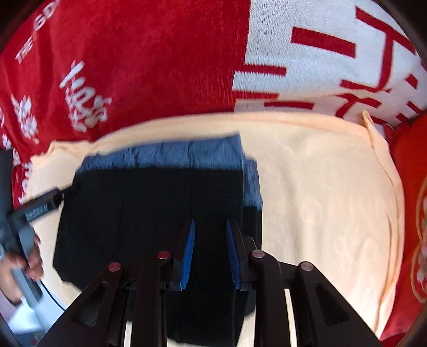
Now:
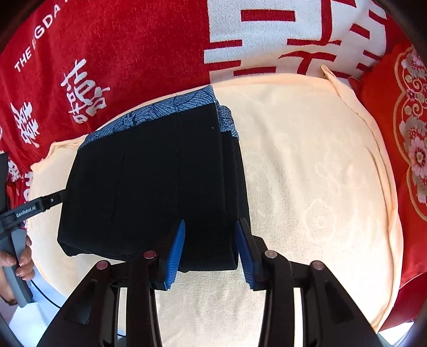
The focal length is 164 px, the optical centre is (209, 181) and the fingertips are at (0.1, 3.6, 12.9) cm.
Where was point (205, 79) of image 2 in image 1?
[230, 106]
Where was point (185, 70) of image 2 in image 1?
[206, 92]
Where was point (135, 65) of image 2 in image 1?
[144, 79]
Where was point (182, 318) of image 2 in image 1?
out of view
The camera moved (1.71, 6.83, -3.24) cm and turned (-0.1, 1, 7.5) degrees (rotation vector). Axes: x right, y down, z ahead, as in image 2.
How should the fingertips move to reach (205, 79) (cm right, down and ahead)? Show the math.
In image 1: (230, 106)
Lens distortion: too large to triangulate
Depth by eye ≈ 24.0 cm
Right of the camera ≈ -0.7 cm
Down from the camera ≈ -17.3 cm
From the fingertips = (right, down, depth) - fingertips = (-0.7, -17.3, 24.0) - (0.1, 3.6, 12.9) = (-0.8, -20.9, 11.1) cm
Would the fingertips close on that exact spot? no
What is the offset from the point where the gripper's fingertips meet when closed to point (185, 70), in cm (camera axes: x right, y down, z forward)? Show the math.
In image 1: (206, 92)
Lens distortion: too large to triangulate
Depth by eye ≈ 21.5 cm
Right of the camera ≈ -3.9 cm
Down from the camera ≈ -17.7 cm
From the fingertips = (right, down, depth) - fingertips = (-3.9, -17.7, 21.5) - (0.1, 3.6, 12.9) = (-4.0, -21.3, 8.6) cm
Would the fingertips close on that exact spot? no
